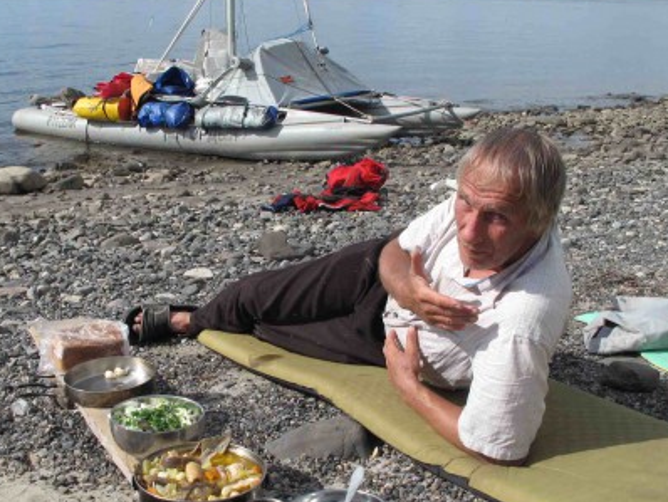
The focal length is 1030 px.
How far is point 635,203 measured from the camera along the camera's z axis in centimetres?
1032

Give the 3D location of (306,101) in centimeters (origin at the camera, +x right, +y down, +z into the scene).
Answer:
(-44, -233, 1607)

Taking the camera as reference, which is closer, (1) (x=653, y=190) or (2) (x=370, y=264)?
(2) (x=370, y=264)

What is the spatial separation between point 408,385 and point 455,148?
1314cm

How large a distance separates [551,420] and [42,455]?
211 centimetres

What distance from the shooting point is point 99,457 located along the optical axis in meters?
4.19

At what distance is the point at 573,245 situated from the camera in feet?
27.4

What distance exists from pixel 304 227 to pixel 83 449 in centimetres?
562

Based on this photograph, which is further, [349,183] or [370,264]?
[349,183]

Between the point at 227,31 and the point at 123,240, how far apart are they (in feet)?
31.9

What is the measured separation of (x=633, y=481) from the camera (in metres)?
3.74

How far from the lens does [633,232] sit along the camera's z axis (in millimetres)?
8800

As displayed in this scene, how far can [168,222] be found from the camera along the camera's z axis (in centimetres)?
1000

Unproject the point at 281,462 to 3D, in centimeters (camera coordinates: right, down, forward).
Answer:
(-22, 87, 418)

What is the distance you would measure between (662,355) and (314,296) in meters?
1.96

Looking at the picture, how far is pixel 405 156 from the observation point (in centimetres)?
1620

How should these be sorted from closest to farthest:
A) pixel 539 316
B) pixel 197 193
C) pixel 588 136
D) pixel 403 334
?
pixel 539 316, pixel 403 334, pixel 197 193, pixel 588 136

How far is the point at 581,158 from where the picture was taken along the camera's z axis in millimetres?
15521

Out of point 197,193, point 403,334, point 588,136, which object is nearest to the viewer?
point 403,334

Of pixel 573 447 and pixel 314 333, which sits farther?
pixel 314 333

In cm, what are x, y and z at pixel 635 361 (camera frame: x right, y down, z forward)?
(151, 56, 523)

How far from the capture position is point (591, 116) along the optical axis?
2246 cm

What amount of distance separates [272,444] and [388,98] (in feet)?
43.5
